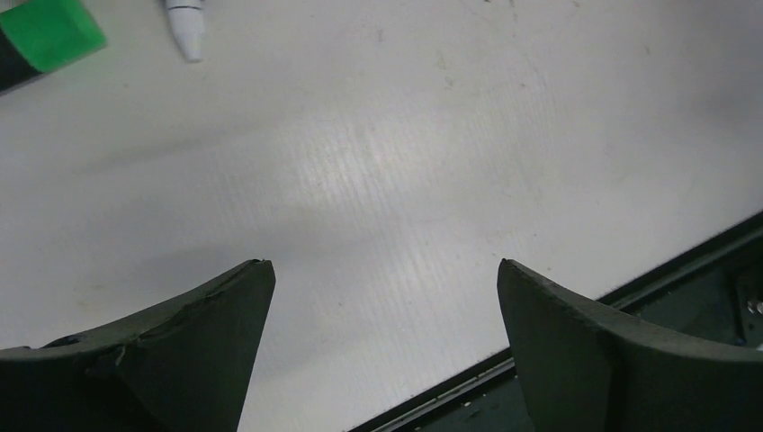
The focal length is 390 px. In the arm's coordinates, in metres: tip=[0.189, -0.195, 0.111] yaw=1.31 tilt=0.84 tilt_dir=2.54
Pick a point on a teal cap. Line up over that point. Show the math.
Teal cap: pixel (51, 31)
Spot straight below the gripper: (332, 235)
Gap right in the picture ~ -0.128 m
Gap up in the picture ~ 0.099 m
Picture right, in the arm's axes = (cos(yaw), sin(yaw)) = (cos(1.31), sin(1.31)) = (0.258, 0.966)
Picture up, in the arm's axes = (-sin(yaw), cos(yaw)) = (-0.966, 0.258)
Move = gap right * picture right + gap up * picture up = -0.128 * (0.258, 0.966) + 0.099 * (-0.966, 0.258) = (-0.129, -0.098) m
Target = tip + move = (0.189, -0.195) + (-0.129, -0.098) = (0.060, -0.293) m
Length of the move = sqrt((-0.129)**2 + (-0.098)**2) = 0.162 m
Lined up before moving (within 0.02 m)? 0.162 >= 0.02, so no
